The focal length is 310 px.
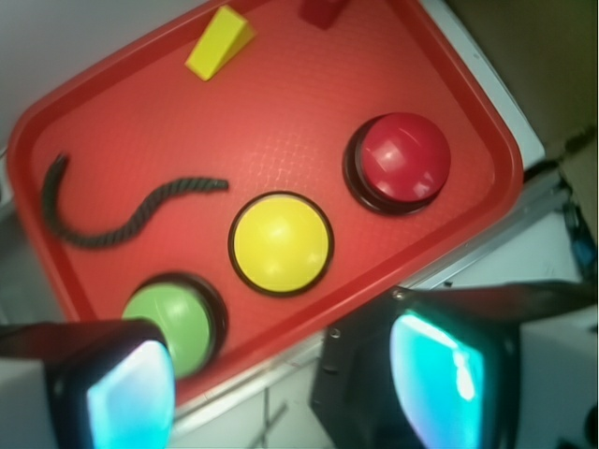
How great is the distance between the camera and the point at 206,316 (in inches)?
8.95

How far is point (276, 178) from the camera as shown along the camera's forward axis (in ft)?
0.881

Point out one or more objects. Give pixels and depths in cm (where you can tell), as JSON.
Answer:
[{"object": "small red block", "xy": [323, 10]}, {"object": "green button", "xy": [173, 323], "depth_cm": 22.3}]

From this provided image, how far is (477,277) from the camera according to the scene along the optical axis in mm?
268

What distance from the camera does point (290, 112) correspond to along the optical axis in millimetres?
273

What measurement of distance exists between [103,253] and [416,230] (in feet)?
0.898

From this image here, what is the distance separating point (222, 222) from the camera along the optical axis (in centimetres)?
26.6

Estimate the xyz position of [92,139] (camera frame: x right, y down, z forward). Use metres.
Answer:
(-0.177, -0.082, 0.274)

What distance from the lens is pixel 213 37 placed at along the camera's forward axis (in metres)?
0.262

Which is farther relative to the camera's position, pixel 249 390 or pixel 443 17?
pixel 443 17

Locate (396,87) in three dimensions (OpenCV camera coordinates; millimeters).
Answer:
(101, -128, 274)

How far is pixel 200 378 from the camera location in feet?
0.805

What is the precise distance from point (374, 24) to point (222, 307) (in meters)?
0.291

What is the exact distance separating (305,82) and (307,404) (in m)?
0.282

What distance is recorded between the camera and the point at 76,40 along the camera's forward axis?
0.926 ft

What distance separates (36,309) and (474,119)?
437 mm
